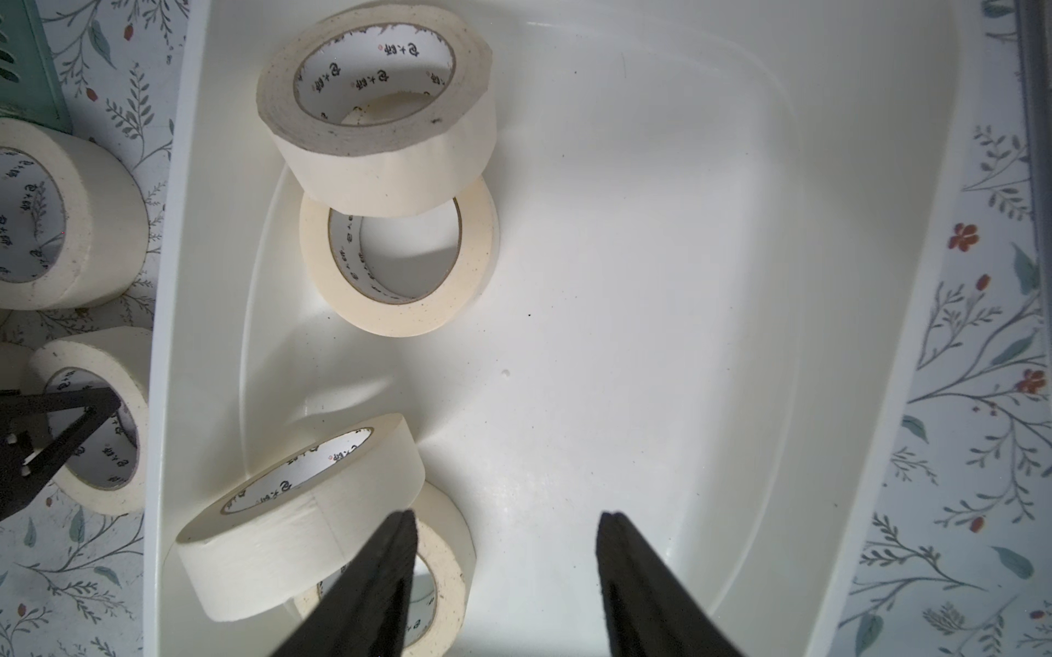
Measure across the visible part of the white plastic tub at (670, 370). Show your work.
Actual size ≈ 35.1 cm
Edges: (155, 328), (920, 328)
Size in the image = 920 - 155 = 765 px
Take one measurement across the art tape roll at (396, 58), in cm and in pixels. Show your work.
Actual size ≈ 11.4 cm
Edges: (261, 118), (494, 104)
Size in the image = √((494 - 261)² + (118 - 104)²) = 233 px
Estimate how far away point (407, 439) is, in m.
0.220
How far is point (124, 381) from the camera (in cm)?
23.8
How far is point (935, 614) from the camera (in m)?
0.256
